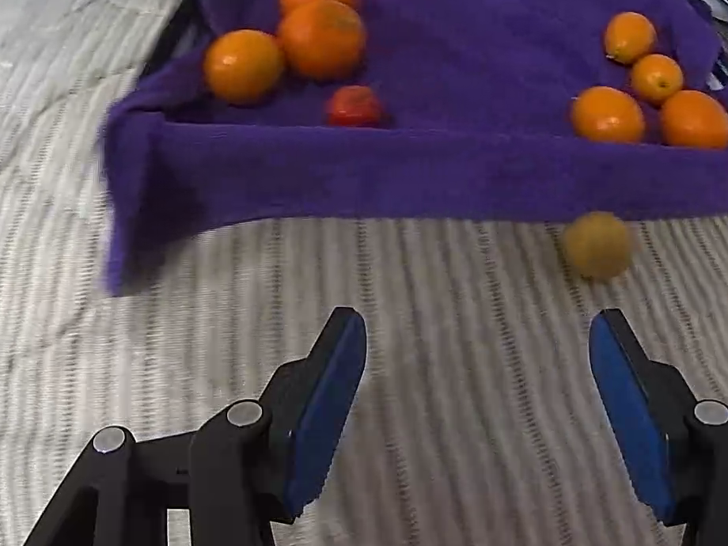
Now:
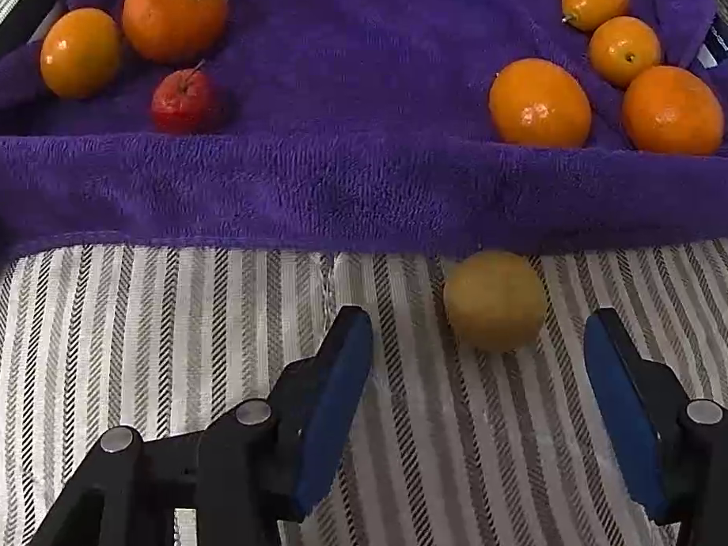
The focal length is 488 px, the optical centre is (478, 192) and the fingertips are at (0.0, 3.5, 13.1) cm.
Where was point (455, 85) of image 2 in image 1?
[540, 103]
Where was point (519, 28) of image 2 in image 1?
[576, 61]
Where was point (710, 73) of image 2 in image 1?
[718, 94]
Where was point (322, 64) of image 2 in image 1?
[436, 84]
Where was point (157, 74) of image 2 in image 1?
[310, 88]
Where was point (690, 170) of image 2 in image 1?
[710, 161]
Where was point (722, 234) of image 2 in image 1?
out of view
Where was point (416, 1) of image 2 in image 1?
[497, 37]
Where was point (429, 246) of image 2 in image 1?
[545, 213]
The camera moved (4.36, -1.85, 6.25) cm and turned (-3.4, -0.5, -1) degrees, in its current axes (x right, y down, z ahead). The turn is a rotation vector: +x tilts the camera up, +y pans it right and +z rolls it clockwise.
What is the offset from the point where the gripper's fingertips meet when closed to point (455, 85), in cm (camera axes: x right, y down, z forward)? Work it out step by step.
In image 1: (540, 103)
Lens distortion: small
Without the rotation = (540, 103) rotated by (3.4, 0.5, 1) degrees = (547, 74)
Shift in x = 547 − 455 = 92 px
Pixels from centre = 547 − 478 = 69 px
Depth = (focal length × move right − pixels from centre × move ahead) / shift = (488 × 4.36 − 69 × 6.25) / 92 = (2127.68 − 431.25) / 92 = 1696.43 / 92 = 18.4 cm
Right of the camera = (x − centre x) × depth / focal length = (455 − 478) × 18.4 / 488 = -0.9 cm
Down from the camera = (y − centre y) × depth / focal length = (85 − 192) × 18.4 / 488 = -4.0 cm
Offset = (right, down, depth) − fingertips = (-0.9, -4.0, 18.4) − (0.0, 3.5, 13.1) = (-0.9, -7.5, 5.3) cm
Would closing now pinch that exact spot? no
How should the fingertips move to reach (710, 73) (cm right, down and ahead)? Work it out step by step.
In image 1: (718, 94)
Lens distortion: too large to triangulate
Depth ≈ 21.7 cm
Right of the camera ≈ 11.5 cm
Down from the camera ≈ -5.9 cm
Offset = (right, down, depth) − fingertips = (11.5, -5.9, 21.7) − (0.0, 3.5, 13.1) = (11.5, -9.4, 8.6) cm
Would closing now pinch that exact spot? no
